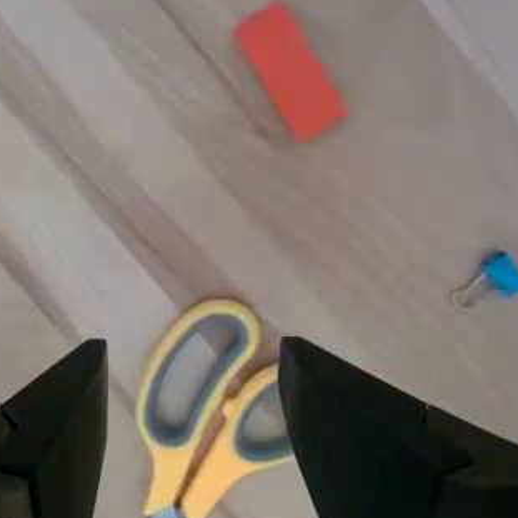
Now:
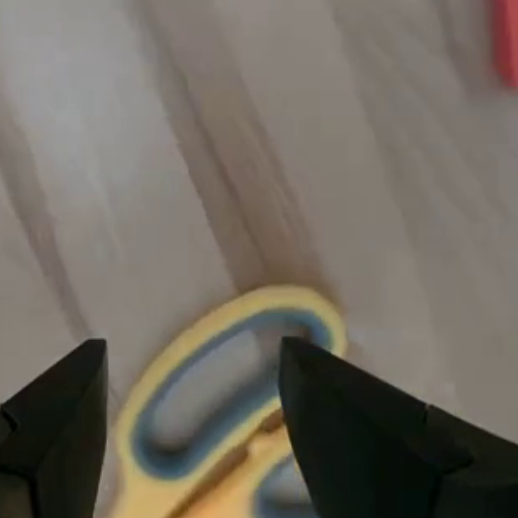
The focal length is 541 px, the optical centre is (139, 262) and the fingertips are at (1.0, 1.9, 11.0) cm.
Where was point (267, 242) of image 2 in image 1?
[189, 276]
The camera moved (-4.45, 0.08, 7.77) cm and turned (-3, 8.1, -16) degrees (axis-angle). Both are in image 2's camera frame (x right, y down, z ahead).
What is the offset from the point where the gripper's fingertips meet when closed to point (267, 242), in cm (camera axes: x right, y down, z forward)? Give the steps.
Same point in image 1: (189, 276)
Lens distortion: small
Corrected for the turn = (189, 276) rotated by (3, -8.1, 16) degrees = (111, 251)
Parallax in x = 111 - 267 = -156 px
Pixels from centre = 111 - 139 = -28 px
Depth = (focal length × move right - pixels from centre × move ahead) / parallax = (541 × (-4.45) - (-28) × 7.77) / (-156) = (-2407.45 - (-217.56)) / (-156) = -2189.89 / (-156) = 14.0 cm
Right of the camera = (x - centre x) × depth / focal length = (267 - 139) × 14.0 / 541 = 3.3 cm
Down from the camera = (y - centre y) × depth / focal length = (242 - 262) × 14.0 / 541 = -0.5 cm
From the fingertips = (right, down, depth) - fingertips = (3.3, -0.5, 14.0) - (1.0, 1.9, 11.0) = (2.3, -2.4, 3.0) cm
If I closed now, would that point be between the fingertips? no
